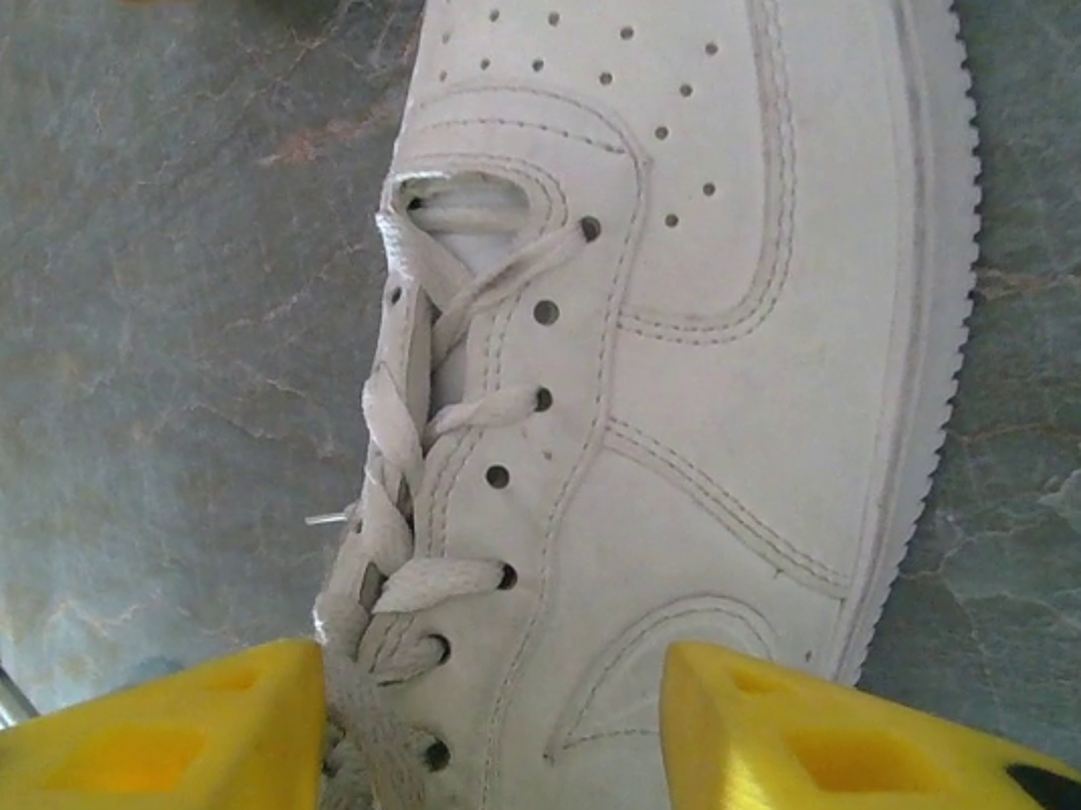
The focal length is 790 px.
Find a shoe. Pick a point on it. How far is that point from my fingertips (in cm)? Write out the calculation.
Where the fingertips would meet: at (496, 678), depth ≈ 9.3 cm
Shoe: at (679, 200), depth ≈ 11.3 cm
Ahead = object depth - fingertip depth = 11.3 - 9.3 = 2.0 cm
Right of the fingertips ≈ 2.6 cm
Down from the fingertips ≈ -6.1 cm
Straight-line distance = sqrt(ahead^2 + right^2 + down^2) = sqrt(2.0^2 + 2.6^2 + (-6.1)^2) = 6.9 cm
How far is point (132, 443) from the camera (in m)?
0.382
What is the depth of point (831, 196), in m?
0.115
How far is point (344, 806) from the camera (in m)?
0.099
